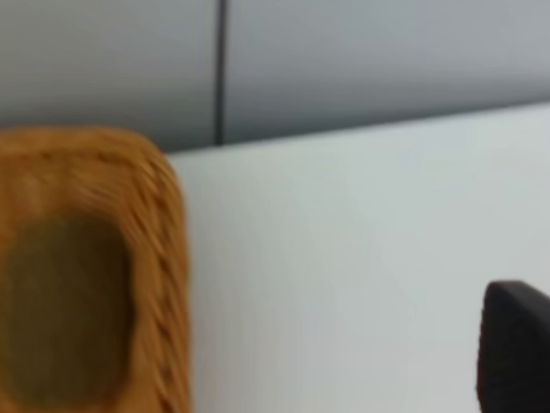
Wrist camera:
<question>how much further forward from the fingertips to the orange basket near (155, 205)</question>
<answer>about 17.8 centimeters</answer>
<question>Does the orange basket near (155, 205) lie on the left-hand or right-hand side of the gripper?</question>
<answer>left</answer>
